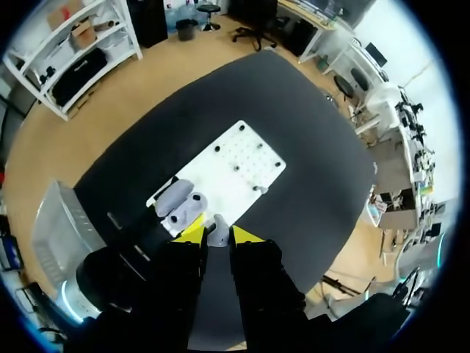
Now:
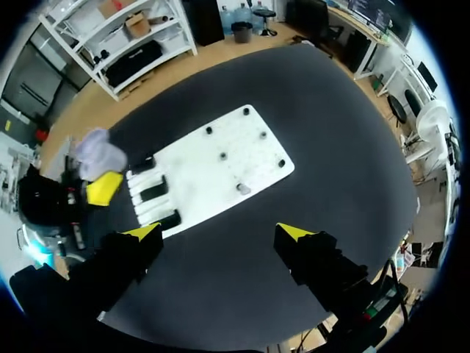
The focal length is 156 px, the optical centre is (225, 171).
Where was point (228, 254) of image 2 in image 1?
[259, 238]
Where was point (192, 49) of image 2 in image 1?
[136, 53]
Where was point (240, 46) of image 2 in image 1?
[184, 44]
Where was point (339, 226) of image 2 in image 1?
[321, 197]
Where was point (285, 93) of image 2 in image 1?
[264, 105]
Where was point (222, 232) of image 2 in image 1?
[251, 223]
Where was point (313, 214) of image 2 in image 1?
[303, 193]
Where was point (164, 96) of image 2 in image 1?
[154, 117]
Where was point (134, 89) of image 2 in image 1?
[83, 104]
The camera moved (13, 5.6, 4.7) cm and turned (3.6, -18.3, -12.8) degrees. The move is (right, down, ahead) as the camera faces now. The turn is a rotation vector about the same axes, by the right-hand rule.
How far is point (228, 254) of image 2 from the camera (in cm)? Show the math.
Match in image 1: (259, 238)
Lens distortion: too large to triangulate
Estimated depth ≈ 23.1 cm
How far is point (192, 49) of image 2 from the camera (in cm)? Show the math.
Match in image 1: (136, 53)
Lens distortion: too large to triangulate
Estimated depth ≈ 140.4 cm
